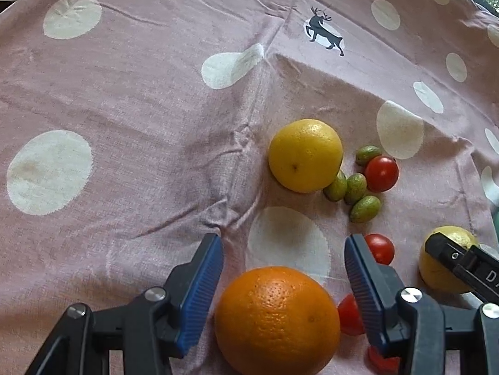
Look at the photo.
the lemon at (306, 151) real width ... 2.0 inches
